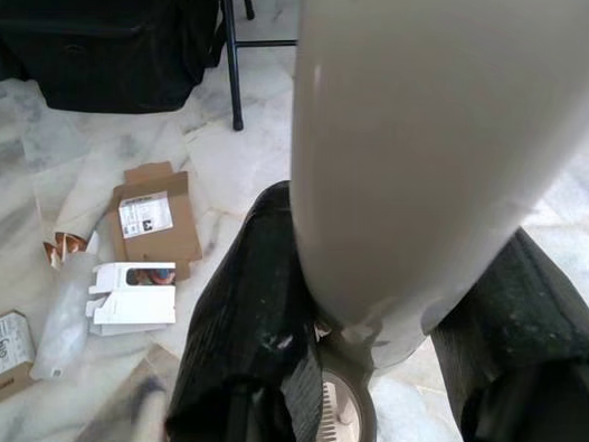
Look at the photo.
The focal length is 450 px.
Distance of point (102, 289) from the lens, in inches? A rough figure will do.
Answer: Approximately 30 in.
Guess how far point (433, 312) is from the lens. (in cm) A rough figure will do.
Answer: It's roughly 7 cm from the lens.
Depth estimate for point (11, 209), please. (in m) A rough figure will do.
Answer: Close to 0.91 m.
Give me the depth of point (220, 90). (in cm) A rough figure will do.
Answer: Estimated at 105 cm.
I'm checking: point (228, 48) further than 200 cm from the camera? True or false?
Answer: False.
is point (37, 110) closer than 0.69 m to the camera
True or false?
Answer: False.
